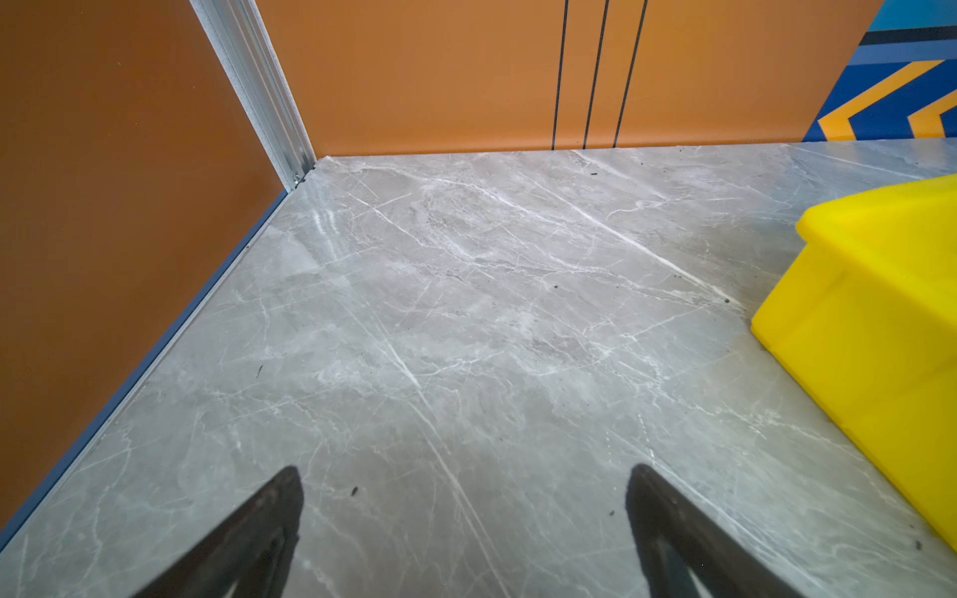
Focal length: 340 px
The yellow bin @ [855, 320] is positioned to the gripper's right.
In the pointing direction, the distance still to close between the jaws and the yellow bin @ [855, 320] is 6.3 centimetres.
